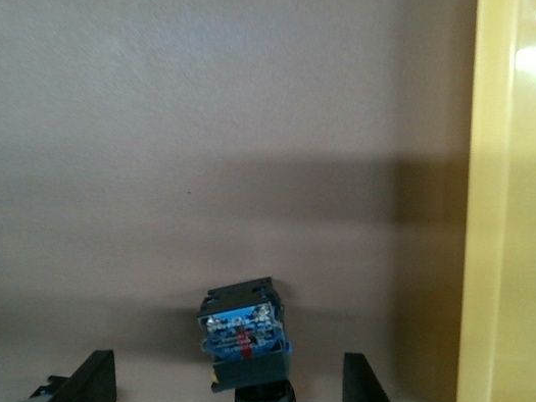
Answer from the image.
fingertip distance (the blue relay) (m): 0.012
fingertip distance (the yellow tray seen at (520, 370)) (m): 0.147
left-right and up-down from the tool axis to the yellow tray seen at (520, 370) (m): 0.143 to the right and 0.021 down
